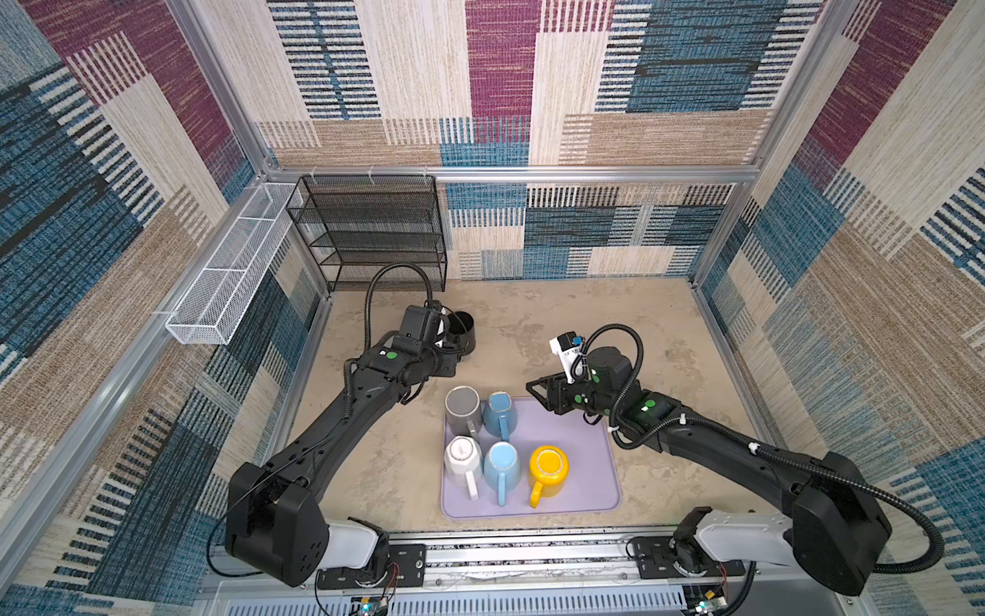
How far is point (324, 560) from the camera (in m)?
0.521
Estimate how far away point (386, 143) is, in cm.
91.5
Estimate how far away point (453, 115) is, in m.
0.870
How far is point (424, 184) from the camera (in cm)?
95.5
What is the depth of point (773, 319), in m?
0.943
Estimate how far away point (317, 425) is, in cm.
48.3
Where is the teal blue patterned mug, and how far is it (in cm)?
(499, 417), 84.8 cm
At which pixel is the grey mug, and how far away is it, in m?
(462, 404), 0.846 m
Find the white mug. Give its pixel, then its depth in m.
(463, 460), 0.769 m
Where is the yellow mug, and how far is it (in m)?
(550, 465), 0.771 m
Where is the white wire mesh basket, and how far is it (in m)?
(224, 287), 0.958 m
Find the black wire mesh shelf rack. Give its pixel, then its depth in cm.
(366, 232), 112.2 cm
